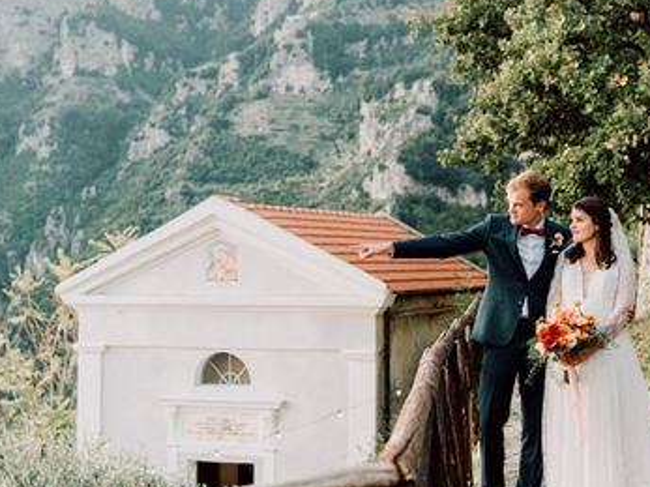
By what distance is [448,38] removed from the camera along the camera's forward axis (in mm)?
16012

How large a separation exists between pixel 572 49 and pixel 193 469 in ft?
28.2

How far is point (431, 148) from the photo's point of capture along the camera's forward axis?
185 feet

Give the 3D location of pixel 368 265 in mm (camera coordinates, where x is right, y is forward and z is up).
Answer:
(676, 14750, -338)

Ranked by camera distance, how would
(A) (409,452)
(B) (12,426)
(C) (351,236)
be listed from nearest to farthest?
(A) (409,452)
(C) (351,236)
(B) (12,426)

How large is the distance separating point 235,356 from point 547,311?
10355mm

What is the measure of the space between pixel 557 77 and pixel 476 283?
15.9 feet

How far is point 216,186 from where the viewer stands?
2672 inches

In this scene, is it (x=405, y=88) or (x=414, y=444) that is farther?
(x=405, y=88)

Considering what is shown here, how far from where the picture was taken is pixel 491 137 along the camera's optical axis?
14.6 metres

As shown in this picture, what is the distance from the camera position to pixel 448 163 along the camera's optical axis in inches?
632

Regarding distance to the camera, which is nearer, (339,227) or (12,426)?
(339,227)

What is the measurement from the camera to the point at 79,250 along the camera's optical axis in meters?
71.2

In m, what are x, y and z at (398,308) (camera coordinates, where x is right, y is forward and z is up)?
(1.13, 14.54, -1.00)

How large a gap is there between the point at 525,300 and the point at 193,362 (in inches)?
412

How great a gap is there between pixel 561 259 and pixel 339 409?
9678 mm

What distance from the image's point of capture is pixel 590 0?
13684mm

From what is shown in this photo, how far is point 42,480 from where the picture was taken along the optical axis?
10758mm

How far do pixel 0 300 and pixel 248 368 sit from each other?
64.7 metres

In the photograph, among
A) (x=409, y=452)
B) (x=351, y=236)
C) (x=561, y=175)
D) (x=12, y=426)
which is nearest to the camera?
(x=409, y=452)

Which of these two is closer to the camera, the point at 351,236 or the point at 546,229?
the point at 546,229

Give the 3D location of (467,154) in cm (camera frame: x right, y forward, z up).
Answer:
(232, 1532, 145)

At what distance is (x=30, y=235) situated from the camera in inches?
3102
